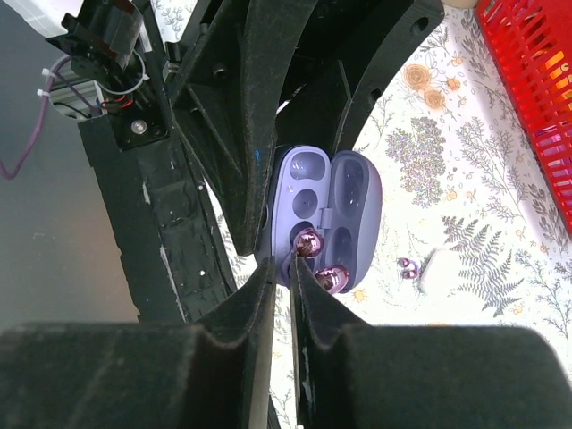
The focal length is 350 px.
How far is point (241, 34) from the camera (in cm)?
12.4
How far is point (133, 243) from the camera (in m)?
0.458
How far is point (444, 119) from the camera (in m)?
0.504
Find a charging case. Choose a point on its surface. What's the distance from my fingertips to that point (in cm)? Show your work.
Where the fingertips would meet: pixel (283, 263), depth ≈ 14.9 cm
Charging case: pixel (332, 197), depth ≈ 15.6 cm
Forward = object depth - fingertip depth = 15.6 - 14.9 = 0.7 cm
Right of the fingertips ≈ 2.2 cm
Down from the fingertips ≈ -2.9 cm
Straight-line distance = √(forward² + right² + down²) = √(0.7² + 2.2² + (-2.9)²) = 3.7 cm
